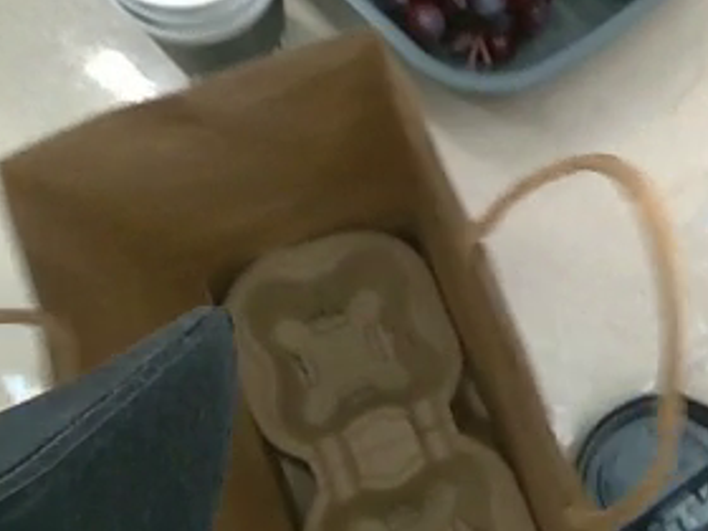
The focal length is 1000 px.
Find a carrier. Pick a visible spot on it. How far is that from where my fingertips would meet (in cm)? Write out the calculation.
Where the fingertips would meet: pixel (486, 327), depth ≈ 14.9 cm
Carrier: pixel (388, 458), depth ≈ 48.1 cm
Ahead = object depth - fingertip depth = 48.1 - 14.9 = 33.2 cm
Right of the fingertips ≈ -5.0 cm
Down from the fingertips ≈ 10.4 cm
Distance = √(ahead² + right² + down²) = √(33.2² + (-5.0)² + 10.4²) = 35.1 cm
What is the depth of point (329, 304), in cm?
50.3
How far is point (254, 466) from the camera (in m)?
0.441
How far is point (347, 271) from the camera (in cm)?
50.9
